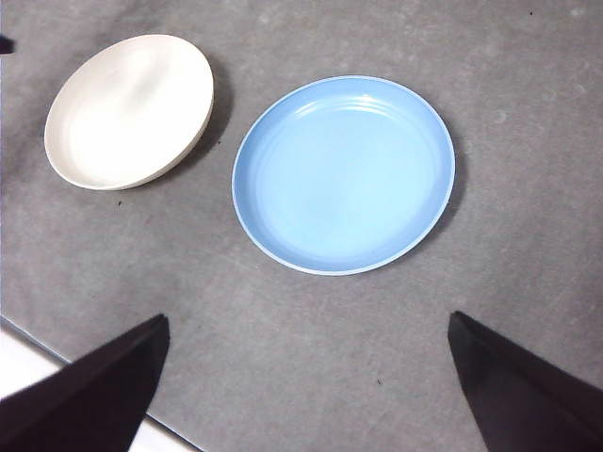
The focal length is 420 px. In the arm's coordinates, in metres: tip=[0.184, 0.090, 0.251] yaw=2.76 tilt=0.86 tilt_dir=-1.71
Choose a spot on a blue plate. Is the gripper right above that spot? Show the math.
Blue plate: pixel (344, 173)
Where the gripper would land: (387, 394)
Error right in the picture ≈ -0.025 m
Error up in the picture ≈ 0.191 m
Picture right, in the arm's axes = (cos(yaw), sin(yaw)) = (cos(2.76), sin(2.76)) = (-0.928, 0.372)
Picture up, in the arm's axes = (-sin(yaw), cos(yaw)) = (-0.372, -0.928)
Move = error right * picture right + error up * picture up = -0.025 * (-0.928, 0.372) + 0.191 * (-0.372, -0.928) = (-0.048, -0.187) m
New position = tip + move = (0.184, 0.090) + (-0.048, -0.187) = (0.136, -0.097) m
Length of the move = sqrt((-0.048)^2 + (-0.187)^2) = 0.193 m
Lined up (within 0.02 m)? 0.193 >= 0.02, so no
